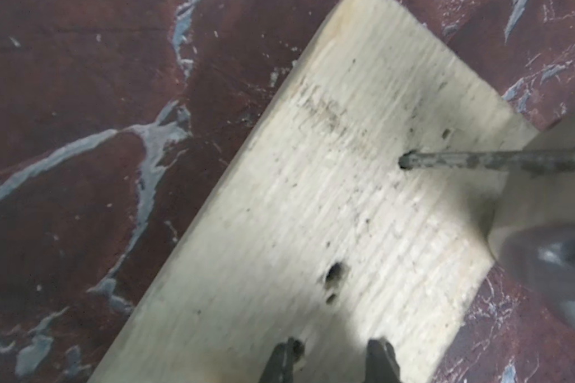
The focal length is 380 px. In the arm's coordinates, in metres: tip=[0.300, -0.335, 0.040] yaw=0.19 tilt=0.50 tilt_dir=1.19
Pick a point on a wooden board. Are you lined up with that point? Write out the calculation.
Wooden board: pixel (303, 227)
Spot straight below the gripper: (325, 348)
Offset right in the picture ≈ -0.004 m
Offset up in the picture ≈ 0.030 m
Picture right, in the arm's axes = (cos(yaw), sin(yaw)) = (cos(0.19), sin(0.19)) = (0.982, 0.189)
Picture up, in the arm's axes = (-sin(yaw), cos(yaw)) = (-0.189, 0.982)
Move = offset right * picture right + offset up * picture up = -0.004 * (0.982, 0.189) + 0.030 * (-0.189, 0.982) = (-0.010, 0.029) m
New position = tip + move = (0.300, -0.335) + (-0.010, 0.029) = (0.290, -0.306) m
Distance to move = sqrt((-0.010)^2 + 0.029^2) = 0.031 m
Lined up (within 0.02 m)? 0.031 >= 0.02, so no
